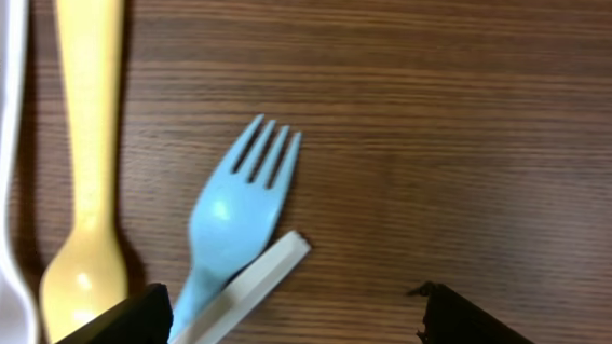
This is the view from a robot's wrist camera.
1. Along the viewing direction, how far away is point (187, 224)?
About 12.2 cm.
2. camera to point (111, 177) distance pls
About 12.0 cm.
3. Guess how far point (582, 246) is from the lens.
About 13.2 cm.
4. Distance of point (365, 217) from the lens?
About 12.7 cm.
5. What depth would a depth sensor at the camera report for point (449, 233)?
About 12.9 cm.
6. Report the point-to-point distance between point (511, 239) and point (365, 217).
About 5.6 cm.
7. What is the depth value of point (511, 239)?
About 13.0 cm.
